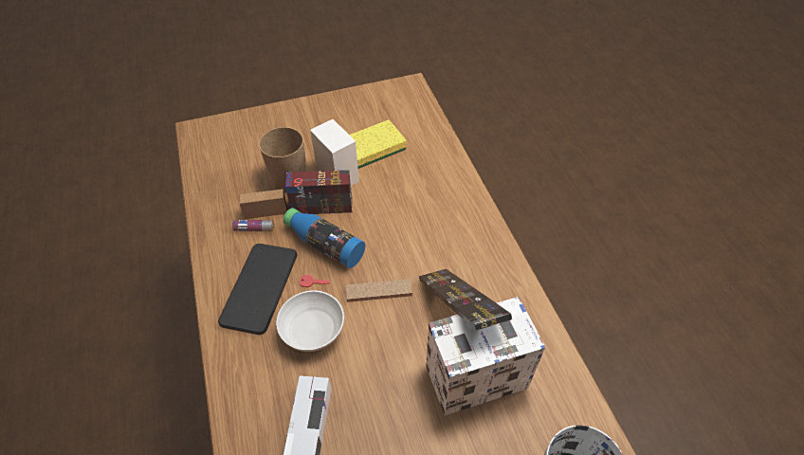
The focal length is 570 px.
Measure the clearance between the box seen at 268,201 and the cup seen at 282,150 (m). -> 0.023
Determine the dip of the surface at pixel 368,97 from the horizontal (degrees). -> 0
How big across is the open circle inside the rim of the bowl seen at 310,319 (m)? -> 0.092
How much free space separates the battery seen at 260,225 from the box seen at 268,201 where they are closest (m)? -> 0.011
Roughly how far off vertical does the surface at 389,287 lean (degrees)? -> 90
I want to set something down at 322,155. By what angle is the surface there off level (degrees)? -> 90
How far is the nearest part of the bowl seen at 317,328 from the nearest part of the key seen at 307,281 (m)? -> 0.037
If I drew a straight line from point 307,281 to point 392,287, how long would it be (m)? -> 0.134
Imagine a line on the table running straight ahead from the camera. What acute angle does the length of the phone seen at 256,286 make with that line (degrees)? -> 13
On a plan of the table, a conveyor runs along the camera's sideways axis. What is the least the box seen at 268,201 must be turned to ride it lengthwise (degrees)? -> 10
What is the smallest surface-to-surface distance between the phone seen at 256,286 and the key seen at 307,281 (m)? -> 0.019
